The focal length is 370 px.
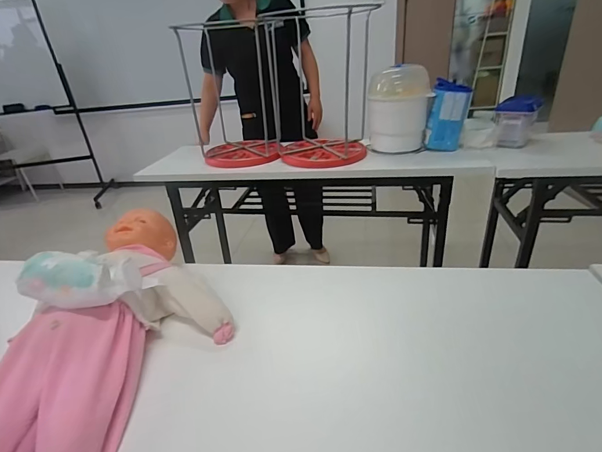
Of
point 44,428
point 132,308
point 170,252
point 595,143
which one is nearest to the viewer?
point 44,428

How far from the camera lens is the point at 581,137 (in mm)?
1393

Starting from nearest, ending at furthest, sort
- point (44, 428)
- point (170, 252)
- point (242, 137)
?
point (44, 428)
point (170, 252)
point (242, 137)

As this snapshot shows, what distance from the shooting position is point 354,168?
1318 millimetres

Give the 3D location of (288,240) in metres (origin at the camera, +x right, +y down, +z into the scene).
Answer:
(-0.084, 0.091, 2.286)

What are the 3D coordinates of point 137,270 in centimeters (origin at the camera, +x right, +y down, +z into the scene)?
(-26.1, 7.1, 57.8)

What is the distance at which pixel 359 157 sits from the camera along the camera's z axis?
1334 mm

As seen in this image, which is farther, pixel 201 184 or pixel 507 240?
pixel 507 240

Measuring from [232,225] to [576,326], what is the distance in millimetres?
2360

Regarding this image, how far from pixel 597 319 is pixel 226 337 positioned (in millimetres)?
542

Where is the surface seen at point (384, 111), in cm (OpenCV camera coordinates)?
(29.8, -41.3, 135.9)

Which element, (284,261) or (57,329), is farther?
(284,261)

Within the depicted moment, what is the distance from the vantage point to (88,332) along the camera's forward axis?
46.9 cm

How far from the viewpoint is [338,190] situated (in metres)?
2.020

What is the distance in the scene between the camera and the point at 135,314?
528 mm

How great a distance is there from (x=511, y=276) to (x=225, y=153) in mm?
1094

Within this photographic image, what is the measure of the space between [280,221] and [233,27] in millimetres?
1032

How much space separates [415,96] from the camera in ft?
4.295

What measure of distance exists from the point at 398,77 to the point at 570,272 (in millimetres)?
907

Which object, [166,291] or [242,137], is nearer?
[166,291]

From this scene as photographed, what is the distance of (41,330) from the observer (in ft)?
1.549

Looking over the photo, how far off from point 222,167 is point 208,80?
2.081 ft

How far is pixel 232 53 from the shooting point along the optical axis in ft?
5.829
